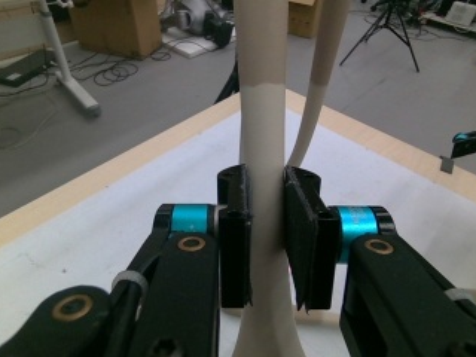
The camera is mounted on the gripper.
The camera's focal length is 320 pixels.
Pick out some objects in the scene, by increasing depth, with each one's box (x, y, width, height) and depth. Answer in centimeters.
- cardboard box: [70, 0, 91, 58], 211.4 cm
- black cable: [71, 55, 67, 31], 212.1 cm

